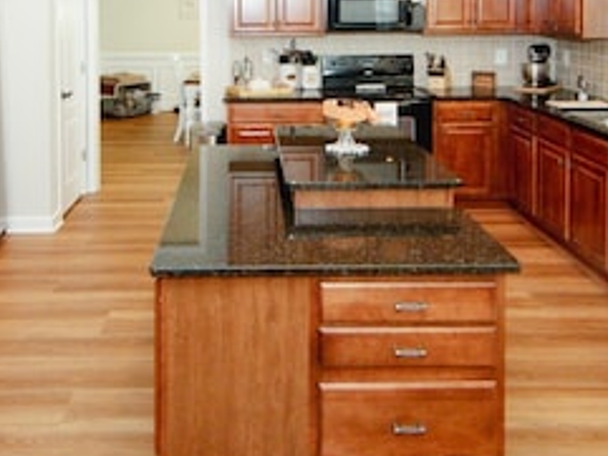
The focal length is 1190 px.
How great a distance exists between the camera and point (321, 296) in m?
3.52

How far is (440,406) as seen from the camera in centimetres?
360

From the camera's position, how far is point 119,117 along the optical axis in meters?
15.9

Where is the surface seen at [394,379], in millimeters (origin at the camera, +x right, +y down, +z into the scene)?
(274, 455, 3577)

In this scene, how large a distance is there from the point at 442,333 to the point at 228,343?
638mm

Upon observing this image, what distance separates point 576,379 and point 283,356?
72.5 inches

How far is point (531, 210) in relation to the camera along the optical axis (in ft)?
26.8

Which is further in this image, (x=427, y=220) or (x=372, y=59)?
(x=372, y=59)

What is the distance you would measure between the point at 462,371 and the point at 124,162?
8598 mm

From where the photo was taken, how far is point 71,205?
9149 mm

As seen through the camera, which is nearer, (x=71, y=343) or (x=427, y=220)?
(x=427, y=220)

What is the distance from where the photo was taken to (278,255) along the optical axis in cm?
348

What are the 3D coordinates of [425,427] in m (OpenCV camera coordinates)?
(0.37, 0.60, 3.61)

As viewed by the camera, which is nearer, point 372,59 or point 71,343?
point 71,343

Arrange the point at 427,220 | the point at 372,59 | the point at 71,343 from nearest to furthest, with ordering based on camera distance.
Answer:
the point at 427,220
the point at 71,343
the point at 372,59

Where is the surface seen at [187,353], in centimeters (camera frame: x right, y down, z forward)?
(-34, 37, 349)

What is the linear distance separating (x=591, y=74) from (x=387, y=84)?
166cm

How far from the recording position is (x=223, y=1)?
9542mm

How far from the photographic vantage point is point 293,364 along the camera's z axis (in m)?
3.51

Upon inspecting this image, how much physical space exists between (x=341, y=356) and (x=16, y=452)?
1294 mm

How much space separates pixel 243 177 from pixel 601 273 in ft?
8.23

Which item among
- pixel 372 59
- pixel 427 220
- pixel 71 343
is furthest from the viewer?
pixel 372 59

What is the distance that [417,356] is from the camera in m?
3.55
